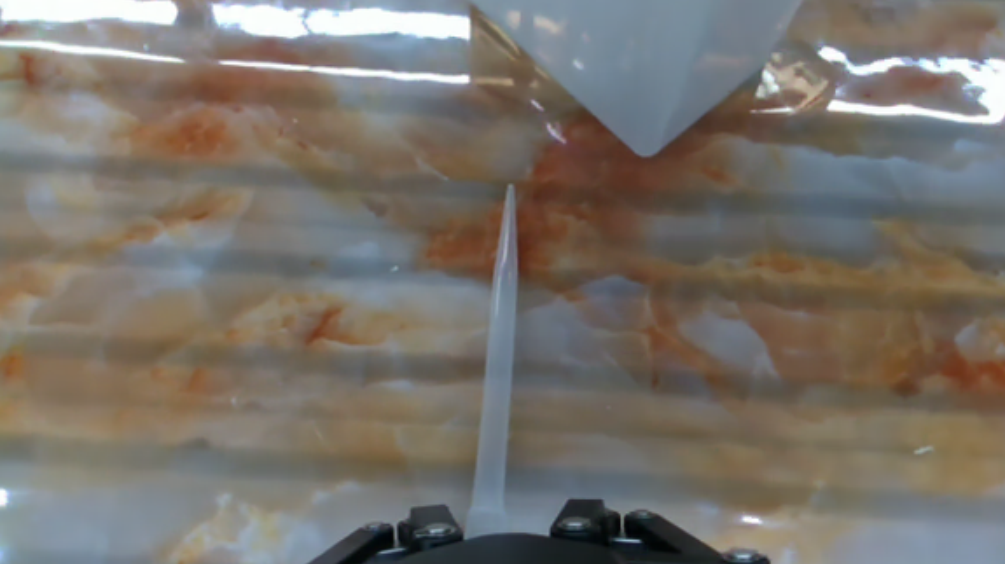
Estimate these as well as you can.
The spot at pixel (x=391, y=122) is 0.000m above the table.
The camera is 0.293m above the table.
